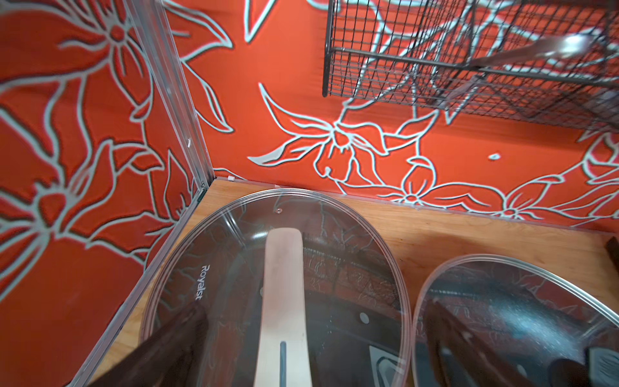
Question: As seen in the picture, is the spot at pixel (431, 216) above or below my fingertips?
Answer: above

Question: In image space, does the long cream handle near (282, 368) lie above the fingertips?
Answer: no

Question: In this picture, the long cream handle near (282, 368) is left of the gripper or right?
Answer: left

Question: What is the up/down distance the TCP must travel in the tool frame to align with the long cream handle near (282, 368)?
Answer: down: 113 mm

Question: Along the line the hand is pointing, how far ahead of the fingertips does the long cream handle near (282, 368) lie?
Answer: ~31 mm

